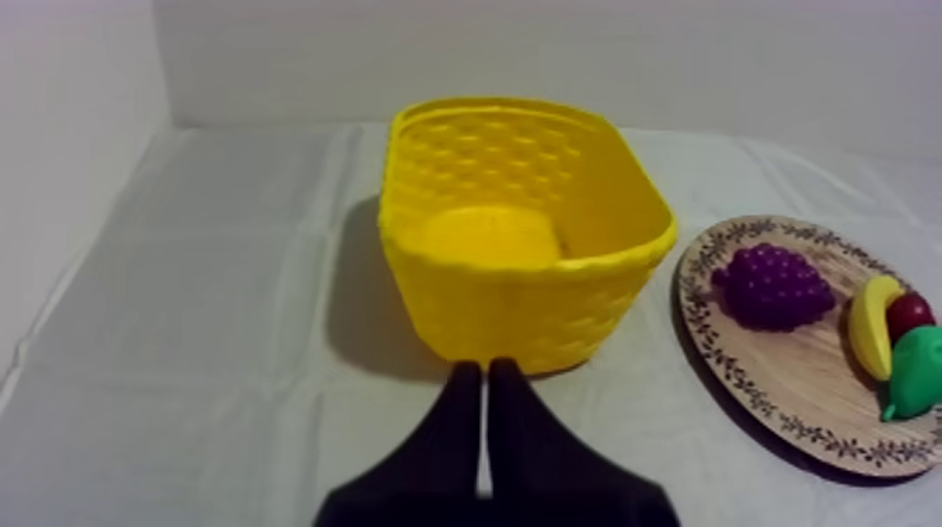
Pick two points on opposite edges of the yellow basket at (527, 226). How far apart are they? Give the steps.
Physical span ≈ 17.2 cm
Edges: (380, 213), (662, 257)
Span in pixels = √((662 − 380)² + (257 − 213)²) = 285 px
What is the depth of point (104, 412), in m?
0.32
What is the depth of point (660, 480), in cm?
31.6
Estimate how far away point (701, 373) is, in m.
0.39
